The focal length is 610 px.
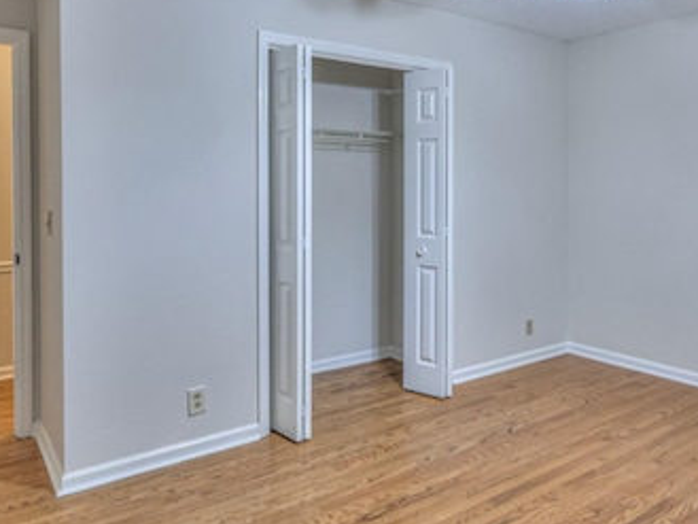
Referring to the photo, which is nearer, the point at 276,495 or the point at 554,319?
the point at 276,495

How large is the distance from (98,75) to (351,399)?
2331 mm

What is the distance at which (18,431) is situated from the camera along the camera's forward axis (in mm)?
3550

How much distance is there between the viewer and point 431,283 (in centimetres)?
386

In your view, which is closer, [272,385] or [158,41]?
[158,41]

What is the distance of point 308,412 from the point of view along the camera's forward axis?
3291 mm

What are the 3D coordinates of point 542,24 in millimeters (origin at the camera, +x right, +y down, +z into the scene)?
(1381, -1697, 4043)

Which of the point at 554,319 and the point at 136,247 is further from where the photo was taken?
the point at 554,319

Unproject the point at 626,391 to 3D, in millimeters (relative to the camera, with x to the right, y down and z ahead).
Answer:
(1815, 832, 3861)

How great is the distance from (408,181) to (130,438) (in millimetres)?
2108

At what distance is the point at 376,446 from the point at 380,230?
1.93m

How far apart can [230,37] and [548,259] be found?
9.38 feet

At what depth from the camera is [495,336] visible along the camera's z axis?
170 inches

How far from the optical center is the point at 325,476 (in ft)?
9.64

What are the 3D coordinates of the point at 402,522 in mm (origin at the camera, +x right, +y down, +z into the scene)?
(226, 1021, 2515)

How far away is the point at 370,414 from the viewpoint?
3650mm

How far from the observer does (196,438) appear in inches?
126

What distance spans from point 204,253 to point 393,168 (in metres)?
2.02

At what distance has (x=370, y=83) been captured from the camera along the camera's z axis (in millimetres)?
4479

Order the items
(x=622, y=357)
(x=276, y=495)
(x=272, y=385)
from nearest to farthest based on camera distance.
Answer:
(x=276, y=495) < (x=272, y=385) < (x=622, y=357)

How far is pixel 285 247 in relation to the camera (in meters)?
3.31

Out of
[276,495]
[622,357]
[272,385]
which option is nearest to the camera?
[276,495]

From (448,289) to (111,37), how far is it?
2306mm
